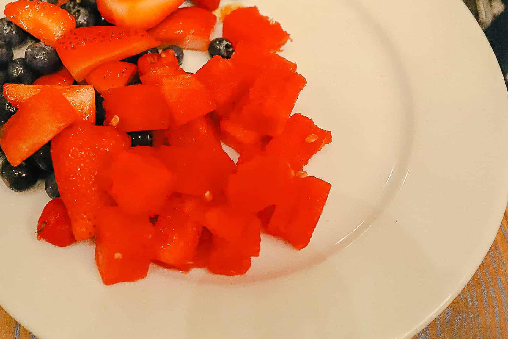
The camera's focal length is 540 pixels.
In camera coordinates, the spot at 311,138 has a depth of 216 millimetres.
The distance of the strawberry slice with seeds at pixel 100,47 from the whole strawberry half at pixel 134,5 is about 30 millimetres.
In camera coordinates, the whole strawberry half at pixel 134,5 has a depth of 242 millimetres.
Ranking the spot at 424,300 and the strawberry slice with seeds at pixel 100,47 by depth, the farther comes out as the strawberry slice with seeds at pixel 100,47.
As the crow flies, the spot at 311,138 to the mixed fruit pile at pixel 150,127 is 63 millimetres.
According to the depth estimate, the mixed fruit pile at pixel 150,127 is 207 millimetres from the camera.
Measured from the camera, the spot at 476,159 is 215 millimetres away.
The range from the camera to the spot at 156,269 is 197 millimetres.
